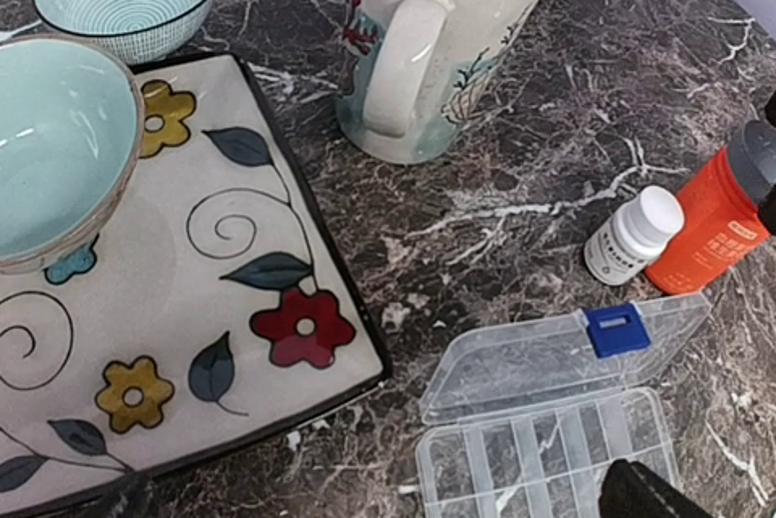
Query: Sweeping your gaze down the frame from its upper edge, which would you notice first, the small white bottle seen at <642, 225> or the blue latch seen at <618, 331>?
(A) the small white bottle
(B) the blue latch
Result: A
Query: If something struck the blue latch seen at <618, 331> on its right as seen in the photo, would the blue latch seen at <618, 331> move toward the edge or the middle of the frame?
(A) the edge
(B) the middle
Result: B
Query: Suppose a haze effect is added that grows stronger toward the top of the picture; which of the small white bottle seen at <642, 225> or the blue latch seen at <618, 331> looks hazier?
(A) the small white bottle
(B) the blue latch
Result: A
